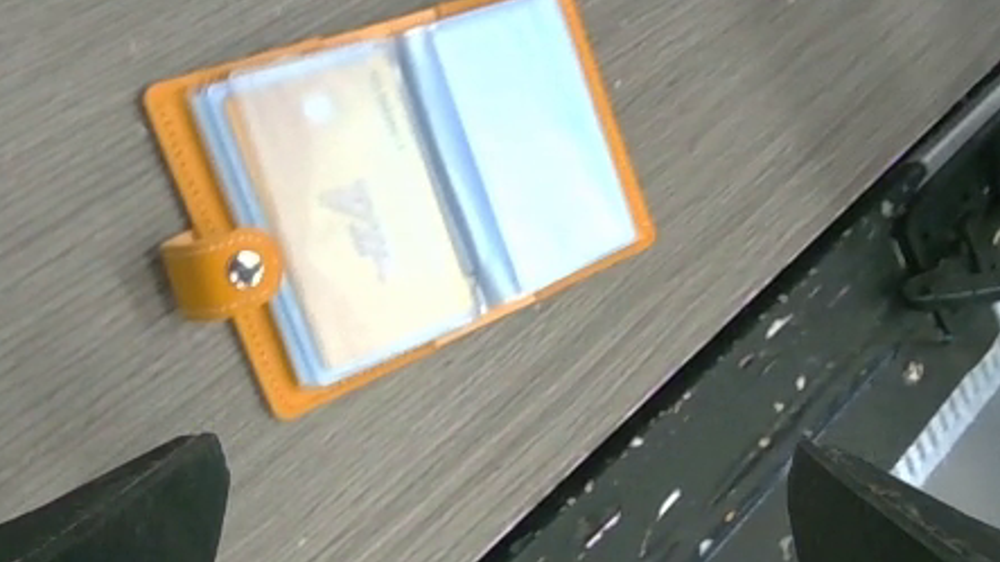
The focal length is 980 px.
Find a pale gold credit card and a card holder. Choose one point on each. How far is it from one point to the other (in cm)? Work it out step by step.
Pale gold credit card: at (326, 123), depth ≈ 29.3 cm
Card holder: at (398, 156), depth ≈ 30.6 cm
Gap across the image ≈ 2.2 cm
Depth gap = 30.6 - 29.3 = 1.3 cm
Total distance = sqrt(gap across the image^2 + depth gap^2) = sqrt(2.2^2 + 1.3^2) = 2.6 cm
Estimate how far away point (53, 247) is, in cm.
26.2
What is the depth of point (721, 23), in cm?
40.2
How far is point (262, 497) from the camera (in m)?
0.294
